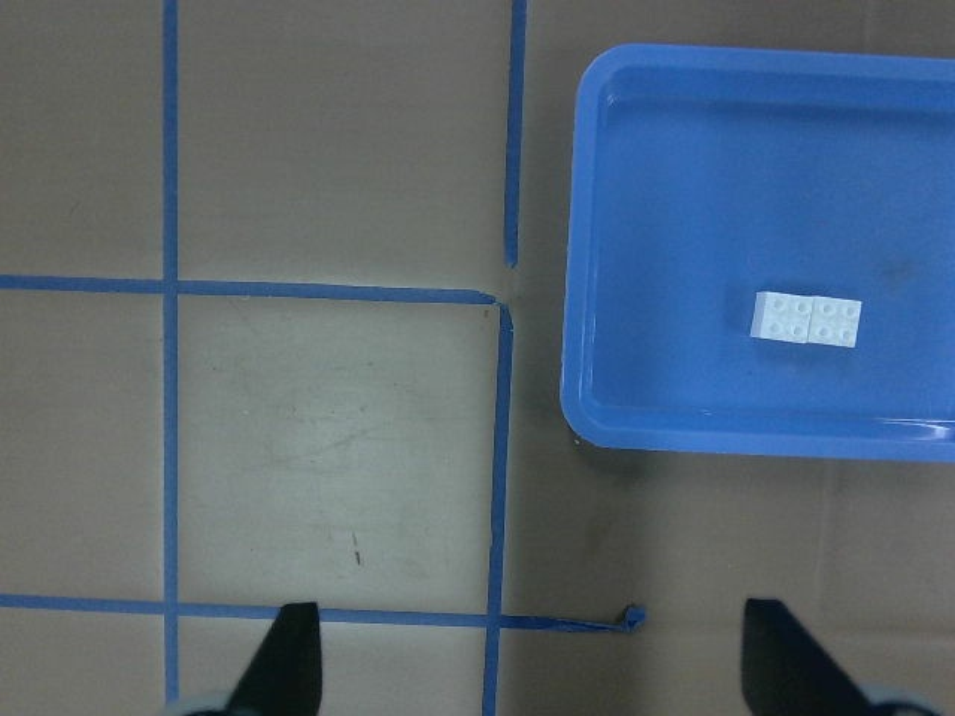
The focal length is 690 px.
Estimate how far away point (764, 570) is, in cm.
50.7
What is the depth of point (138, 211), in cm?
48.8
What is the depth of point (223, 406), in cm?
50.0
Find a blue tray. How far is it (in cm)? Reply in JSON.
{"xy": [740, 172], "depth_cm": 48.0}
